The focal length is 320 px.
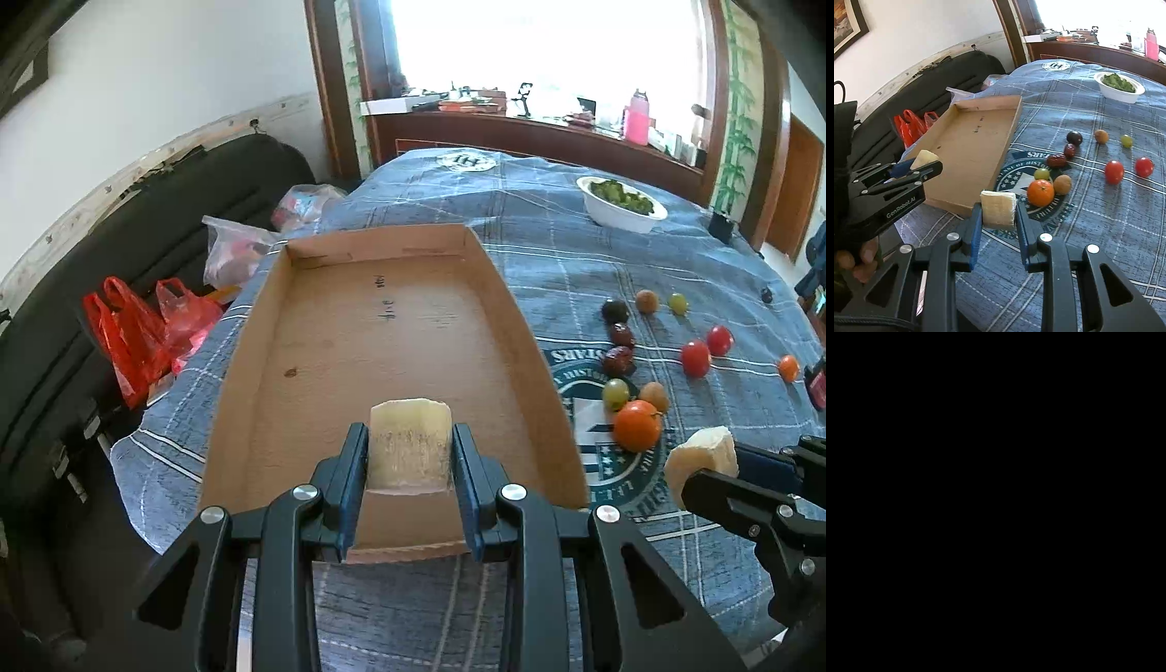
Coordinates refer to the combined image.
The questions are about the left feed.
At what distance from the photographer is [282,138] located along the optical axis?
1132mm

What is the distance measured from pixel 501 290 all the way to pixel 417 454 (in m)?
0.18

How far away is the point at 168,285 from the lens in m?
0.61

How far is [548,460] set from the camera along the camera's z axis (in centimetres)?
16.8

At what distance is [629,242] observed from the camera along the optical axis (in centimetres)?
33.9

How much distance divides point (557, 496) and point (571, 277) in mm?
231

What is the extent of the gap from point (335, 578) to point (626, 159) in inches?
39.98

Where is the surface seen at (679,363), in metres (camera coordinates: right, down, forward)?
(0.244, 0.012, 0.212)

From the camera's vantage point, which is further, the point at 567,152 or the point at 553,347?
the point at 567,152

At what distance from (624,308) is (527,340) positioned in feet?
0.40

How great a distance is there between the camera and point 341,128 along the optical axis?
114.7 centimetres

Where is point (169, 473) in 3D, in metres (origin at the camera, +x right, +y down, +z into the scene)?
(-0.163, 0.084, 0.159)

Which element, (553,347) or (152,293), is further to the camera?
(152,293)

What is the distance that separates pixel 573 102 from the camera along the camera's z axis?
73.4 cm

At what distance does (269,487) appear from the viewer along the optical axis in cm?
17.0

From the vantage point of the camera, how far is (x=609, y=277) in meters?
0.29

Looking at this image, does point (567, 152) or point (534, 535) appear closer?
point (534, 535)

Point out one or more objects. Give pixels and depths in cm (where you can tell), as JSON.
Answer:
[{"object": "black sofa", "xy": [103, 258]}, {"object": "empty cardboard tray", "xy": [361, 331], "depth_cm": 25.8}, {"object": "cluttered sideboard", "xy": [517, 112], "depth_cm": 73.6}, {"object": "pale yellow fruit chunk", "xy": [411, 444], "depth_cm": 10.0}]
